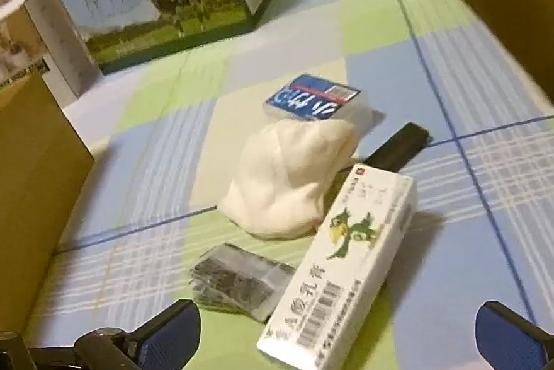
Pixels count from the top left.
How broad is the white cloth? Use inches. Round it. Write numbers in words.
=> three inches
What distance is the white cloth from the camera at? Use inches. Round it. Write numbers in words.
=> twelve inches
